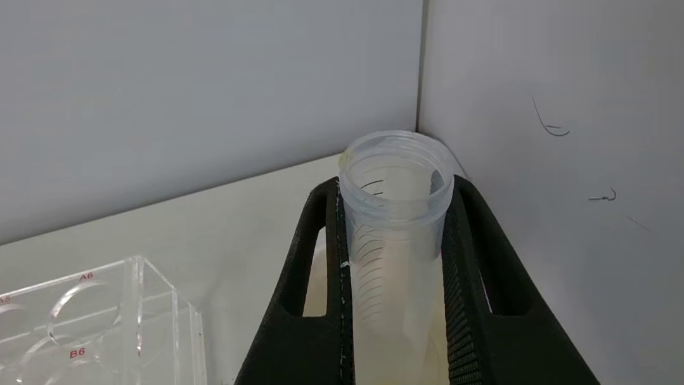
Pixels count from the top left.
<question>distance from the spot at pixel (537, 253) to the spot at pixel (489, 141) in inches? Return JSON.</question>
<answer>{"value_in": 2.8}</answer>
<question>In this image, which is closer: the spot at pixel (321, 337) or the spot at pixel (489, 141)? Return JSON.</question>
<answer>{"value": "spot at pixel (321, 337)"}</answer>
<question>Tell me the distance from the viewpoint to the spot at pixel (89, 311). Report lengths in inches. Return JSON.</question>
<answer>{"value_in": 7.2}</answer>
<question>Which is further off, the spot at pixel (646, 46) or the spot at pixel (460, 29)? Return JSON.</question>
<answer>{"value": "spot at pixel (460, 29)"}</answer>
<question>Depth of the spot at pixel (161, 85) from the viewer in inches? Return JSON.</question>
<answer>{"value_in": 10.2}</answer>
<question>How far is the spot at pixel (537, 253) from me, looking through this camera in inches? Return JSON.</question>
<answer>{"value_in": 9.0}</answer>
